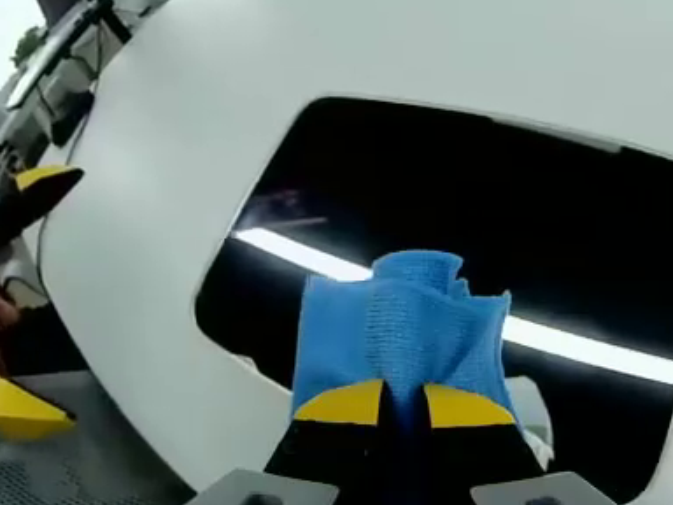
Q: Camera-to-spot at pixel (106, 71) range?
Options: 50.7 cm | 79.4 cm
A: 50.7 cm
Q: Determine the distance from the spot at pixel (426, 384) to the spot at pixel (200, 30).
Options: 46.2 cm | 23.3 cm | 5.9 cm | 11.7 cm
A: 46.2 cm
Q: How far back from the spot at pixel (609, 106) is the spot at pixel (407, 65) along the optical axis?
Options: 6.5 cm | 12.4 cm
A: 6.5 cm
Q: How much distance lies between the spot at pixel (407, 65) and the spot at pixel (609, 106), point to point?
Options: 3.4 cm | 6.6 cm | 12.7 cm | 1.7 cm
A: 12.7 cm
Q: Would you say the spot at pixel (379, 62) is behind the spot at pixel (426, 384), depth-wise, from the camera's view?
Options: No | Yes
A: Yes
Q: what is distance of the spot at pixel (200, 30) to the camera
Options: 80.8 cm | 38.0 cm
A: 38.0 cm
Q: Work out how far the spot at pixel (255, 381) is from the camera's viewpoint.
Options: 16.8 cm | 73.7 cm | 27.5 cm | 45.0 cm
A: 16.8 cm
